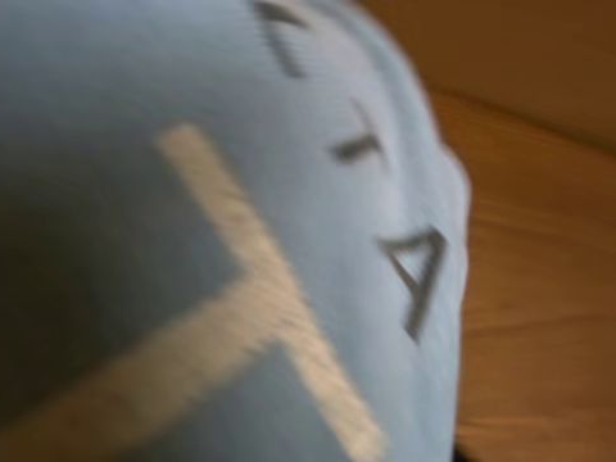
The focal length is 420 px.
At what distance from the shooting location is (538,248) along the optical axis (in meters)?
0.502

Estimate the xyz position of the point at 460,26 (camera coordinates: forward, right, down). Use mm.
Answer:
(389, 146, -197)

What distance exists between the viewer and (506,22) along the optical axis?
0.377m

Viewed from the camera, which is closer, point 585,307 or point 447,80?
point 447,80

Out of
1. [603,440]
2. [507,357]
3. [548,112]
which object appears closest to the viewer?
[507,357]

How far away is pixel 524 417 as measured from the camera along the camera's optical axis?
429mm

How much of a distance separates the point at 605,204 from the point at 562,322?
224 millimetres

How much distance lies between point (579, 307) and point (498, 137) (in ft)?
0.792

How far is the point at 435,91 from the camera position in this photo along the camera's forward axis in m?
0.490

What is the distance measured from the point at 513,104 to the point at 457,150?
0.393 feet

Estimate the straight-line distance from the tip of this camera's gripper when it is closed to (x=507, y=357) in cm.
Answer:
41.7

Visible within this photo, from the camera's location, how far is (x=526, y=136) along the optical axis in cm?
54.6

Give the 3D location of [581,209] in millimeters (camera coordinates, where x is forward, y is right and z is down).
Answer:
(559, 387, -30)

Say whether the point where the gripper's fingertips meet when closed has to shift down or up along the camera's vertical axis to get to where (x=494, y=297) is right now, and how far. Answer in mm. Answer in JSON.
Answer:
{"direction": "down", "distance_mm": 40}

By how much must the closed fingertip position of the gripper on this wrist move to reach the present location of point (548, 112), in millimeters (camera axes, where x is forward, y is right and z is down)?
(437, 315, -193)

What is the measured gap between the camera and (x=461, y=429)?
39.3 centimetres

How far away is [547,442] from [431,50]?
44.0 centimetres

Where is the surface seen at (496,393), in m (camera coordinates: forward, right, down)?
(0.420, 0.196, 0.170)

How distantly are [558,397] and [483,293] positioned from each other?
15.6 cm

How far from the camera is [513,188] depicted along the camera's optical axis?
20.04 inches

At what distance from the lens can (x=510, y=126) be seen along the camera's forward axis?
1.759 ft

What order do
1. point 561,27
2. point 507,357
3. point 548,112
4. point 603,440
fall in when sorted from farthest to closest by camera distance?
point 548,112
point 603,440
point 507,357
point 561,27

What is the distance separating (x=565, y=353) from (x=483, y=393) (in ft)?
0.480

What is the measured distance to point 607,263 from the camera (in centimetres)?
55.6

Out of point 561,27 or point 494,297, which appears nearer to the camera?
point 561,27
